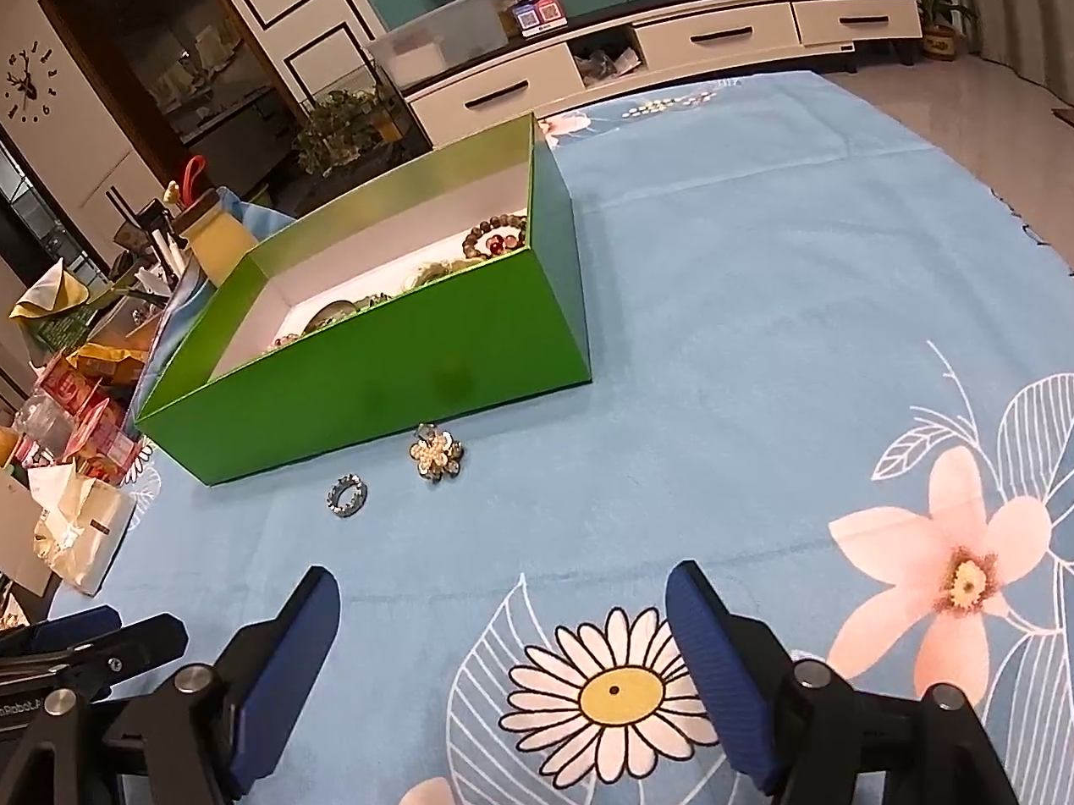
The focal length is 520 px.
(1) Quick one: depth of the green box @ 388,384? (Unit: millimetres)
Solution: 238 millimetres
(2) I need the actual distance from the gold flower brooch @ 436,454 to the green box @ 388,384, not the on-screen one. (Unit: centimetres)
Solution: 4.1 centimetres
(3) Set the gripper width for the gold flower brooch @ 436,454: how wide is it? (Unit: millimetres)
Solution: 26 millimetres
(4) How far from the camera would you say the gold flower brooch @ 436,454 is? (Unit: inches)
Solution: 9.0 inches
